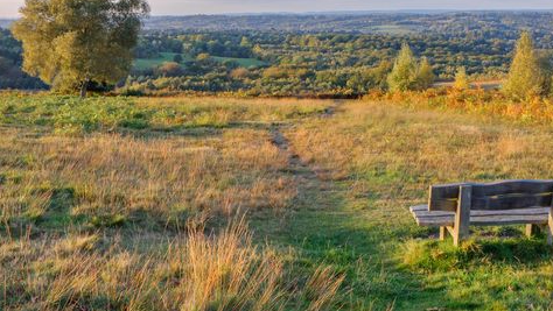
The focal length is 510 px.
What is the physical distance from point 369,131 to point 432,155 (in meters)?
4.74

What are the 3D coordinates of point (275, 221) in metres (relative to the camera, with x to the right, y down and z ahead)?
(-0.01, 1.06, 8.12)

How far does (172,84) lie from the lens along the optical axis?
56.5 metres

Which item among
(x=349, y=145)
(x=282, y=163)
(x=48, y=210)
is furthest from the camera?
(x=349, y=145)

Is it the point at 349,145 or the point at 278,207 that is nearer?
the point at 278,207

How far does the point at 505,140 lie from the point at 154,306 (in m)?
13.2

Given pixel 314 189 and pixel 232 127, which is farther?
pixel 232 127

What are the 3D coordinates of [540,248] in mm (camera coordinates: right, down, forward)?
(3333, 1179, 6261)

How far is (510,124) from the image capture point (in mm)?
19964

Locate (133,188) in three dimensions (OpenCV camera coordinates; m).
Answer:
(-2.44, 0.56, 8.90)

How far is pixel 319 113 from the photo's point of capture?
2431cm

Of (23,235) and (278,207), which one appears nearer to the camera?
(23,235)

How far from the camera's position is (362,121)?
797 inches

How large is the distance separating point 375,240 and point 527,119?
51.7ft

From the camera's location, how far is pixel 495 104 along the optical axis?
23.5 metres

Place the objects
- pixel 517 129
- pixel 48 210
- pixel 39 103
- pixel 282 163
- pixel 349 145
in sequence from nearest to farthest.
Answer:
pixel 48 210 < pixel 282 163 < pixel 349 145 < pixel 517 129 < pixel 39 103

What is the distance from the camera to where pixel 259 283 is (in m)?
4.77

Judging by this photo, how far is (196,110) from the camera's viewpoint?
24.1 meters

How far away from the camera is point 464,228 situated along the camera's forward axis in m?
6.18

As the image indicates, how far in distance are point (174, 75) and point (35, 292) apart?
66.3 m

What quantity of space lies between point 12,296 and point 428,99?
26.1 m

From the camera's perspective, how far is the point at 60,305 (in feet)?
14.0

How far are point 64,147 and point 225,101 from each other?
56.4 ft
